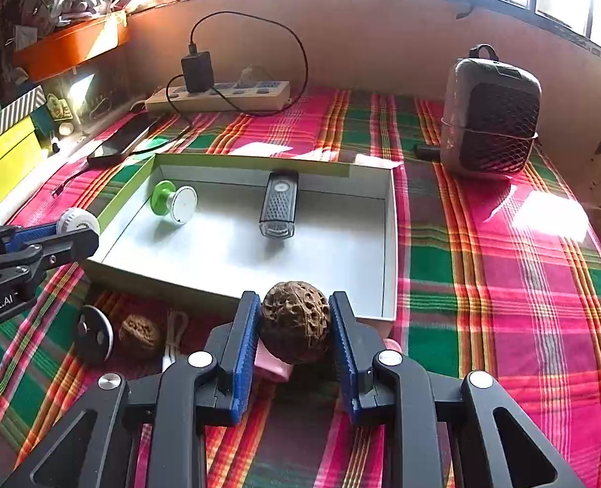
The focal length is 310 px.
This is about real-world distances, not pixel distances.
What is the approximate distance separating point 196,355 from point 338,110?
0.430 meters

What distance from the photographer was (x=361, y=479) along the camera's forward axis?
12.8 cm

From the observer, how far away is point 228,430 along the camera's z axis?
15.0 cm

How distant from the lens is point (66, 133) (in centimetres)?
45.6

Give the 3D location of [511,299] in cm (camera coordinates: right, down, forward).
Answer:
(16.7, 4.7, 19.6)

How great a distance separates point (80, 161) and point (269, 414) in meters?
0.440

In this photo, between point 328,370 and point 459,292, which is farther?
point 459,292

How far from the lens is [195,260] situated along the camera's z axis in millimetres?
234

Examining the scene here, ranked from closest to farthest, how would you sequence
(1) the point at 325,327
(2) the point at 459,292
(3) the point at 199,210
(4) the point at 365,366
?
(4) the point at 365,366
(1) the point at 325,327
(2) the point at 459,292
(3) the point at 199,210

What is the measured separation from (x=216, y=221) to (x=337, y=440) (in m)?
0.202

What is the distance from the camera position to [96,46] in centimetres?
38.2

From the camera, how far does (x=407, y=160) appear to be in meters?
0.329

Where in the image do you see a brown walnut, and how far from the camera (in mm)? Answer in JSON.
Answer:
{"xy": [295, 322], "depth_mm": 102}

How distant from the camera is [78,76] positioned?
39.6 cm

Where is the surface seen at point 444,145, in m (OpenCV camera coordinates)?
(0.158, -0.104, 0.292)

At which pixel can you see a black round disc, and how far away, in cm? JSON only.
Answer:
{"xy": [94, 333], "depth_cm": 16.8}

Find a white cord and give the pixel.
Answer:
[174, 337]

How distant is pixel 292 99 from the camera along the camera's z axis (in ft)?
1.517

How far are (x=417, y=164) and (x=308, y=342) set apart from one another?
0.939ft

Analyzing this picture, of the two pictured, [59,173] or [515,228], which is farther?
[59,173]
